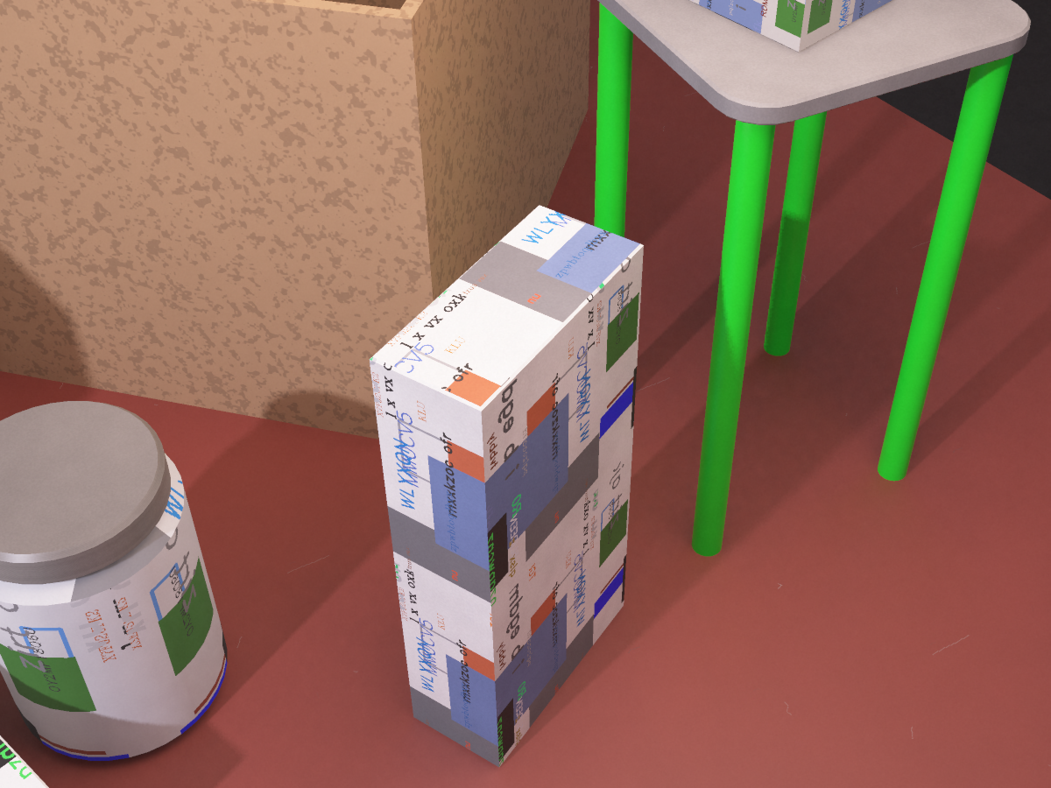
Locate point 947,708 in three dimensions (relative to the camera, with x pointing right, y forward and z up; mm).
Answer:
(164, 541, -122)

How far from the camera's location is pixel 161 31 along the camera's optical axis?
0.524 meters

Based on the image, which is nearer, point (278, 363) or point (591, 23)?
point (278, 363)

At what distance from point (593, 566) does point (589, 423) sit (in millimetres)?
81

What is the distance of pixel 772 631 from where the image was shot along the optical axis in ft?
1.866

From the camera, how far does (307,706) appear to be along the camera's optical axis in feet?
1.791

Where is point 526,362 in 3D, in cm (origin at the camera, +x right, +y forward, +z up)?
(0.0, 40.9, 0.9)

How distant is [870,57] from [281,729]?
1.075 feet

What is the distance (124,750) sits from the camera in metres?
0.520

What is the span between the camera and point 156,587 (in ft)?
1.572

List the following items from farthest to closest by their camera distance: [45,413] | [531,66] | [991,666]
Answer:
[531,66] > [991,666] > [45,413]

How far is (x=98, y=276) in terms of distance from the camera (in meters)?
0.625

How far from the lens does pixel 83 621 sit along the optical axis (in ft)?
1.531

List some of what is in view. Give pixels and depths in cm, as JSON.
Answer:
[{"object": "box", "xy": [511, 473], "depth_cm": 42.9}]

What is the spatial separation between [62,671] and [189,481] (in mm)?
161

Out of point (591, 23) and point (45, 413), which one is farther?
point (591, 23)

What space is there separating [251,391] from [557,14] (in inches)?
10.04

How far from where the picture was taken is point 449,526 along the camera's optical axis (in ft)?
1.448
